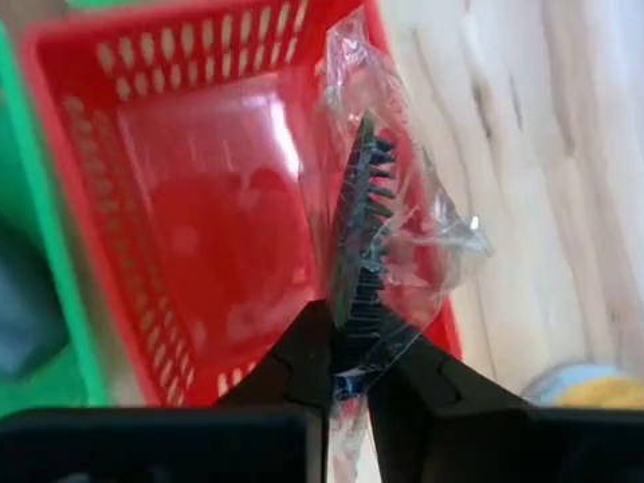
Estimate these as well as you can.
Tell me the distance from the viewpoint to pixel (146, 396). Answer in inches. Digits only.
5.4
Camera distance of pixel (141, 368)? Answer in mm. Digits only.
136
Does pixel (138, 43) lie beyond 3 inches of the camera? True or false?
True
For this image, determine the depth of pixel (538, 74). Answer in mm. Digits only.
234
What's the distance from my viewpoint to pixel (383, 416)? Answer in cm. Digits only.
8.0
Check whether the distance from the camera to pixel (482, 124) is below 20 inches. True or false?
True
